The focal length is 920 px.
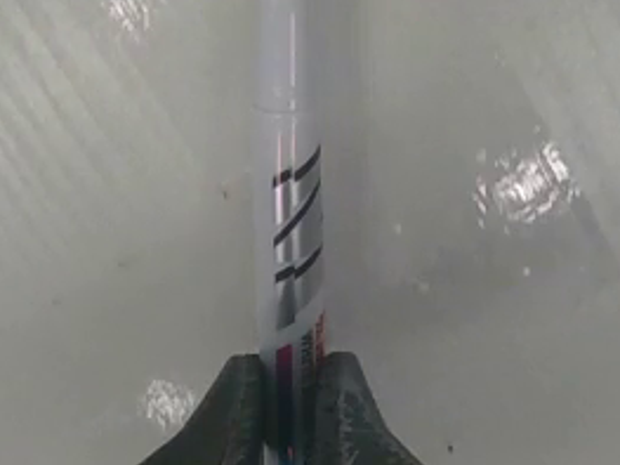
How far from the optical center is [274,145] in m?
0.135

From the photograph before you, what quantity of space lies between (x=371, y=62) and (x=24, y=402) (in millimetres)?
85

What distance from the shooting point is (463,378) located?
16.2cm

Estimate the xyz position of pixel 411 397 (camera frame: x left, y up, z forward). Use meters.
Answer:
(-0.018, -0.029, 0.163)

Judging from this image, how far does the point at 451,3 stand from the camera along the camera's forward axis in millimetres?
138

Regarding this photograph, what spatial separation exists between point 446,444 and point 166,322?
55 mm

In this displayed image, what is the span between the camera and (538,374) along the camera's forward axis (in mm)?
162

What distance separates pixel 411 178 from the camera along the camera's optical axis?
0.486 ft

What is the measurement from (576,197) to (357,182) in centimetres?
3.6

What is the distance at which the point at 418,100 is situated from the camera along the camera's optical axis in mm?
143

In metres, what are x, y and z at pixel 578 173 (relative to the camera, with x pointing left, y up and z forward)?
(-0.044, 0.010, 0.148)

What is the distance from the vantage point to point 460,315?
157 mm

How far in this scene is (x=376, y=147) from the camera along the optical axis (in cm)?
14.6

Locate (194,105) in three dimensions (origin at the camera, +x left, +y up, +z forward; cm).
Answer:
(1.8, 2.0, 14.4)

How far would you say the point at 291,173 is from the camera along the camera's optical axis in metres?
0.135
